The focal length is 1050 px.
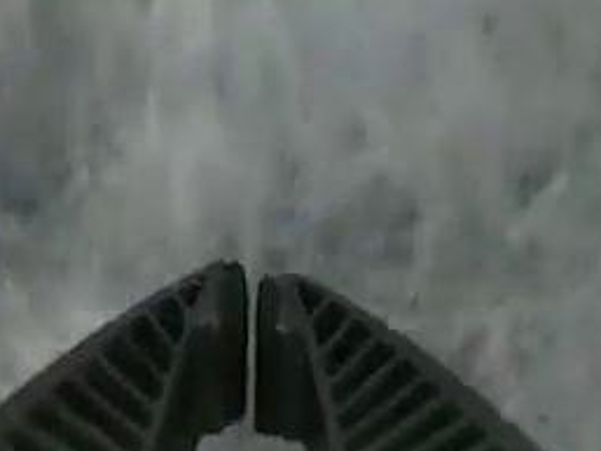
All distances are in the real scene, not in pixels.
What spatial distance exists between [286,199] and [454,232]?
24 millimetres

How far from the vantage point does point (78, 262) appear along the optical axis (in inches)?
5.61

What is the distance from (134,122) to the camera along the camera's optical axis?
145 mm

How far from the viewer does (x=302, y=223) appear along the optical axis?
145 mm

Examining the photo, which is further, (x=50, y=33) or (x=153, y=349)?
(x=50, y=33)

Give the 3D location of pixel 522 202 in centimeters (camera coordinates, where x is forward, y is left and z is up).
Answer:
(14.6, -3.1, 0.3)

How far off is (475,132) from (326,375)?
5.1 cm

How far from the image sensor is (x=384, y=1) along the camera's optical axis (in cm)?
14.8

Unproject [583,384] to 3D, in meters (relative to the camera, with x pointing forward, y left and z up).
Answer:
(0.144, -0.038, -0.021)

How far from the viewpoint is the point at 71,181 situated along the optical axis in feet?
0.471

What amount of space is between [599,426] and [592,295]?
0.68 inches

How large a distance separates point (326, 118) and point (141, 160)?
0.026 metres

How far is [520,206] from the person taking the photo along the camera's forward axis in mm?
146

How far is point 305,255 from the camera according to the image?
144 millimetres

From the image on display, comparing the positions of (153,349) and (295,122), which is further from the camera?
(295,122)

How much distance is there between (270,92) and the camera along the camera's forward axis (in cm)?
14.6

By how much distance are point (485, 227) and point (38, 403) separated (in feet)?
0.221

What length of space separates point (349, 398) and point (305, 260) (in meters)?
0.038

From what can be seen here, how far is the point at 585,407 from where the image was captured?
0.473 ft

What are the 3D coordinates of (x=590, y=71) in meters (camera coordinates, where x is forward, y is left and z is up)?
(0.149, -0.042, 0.022)
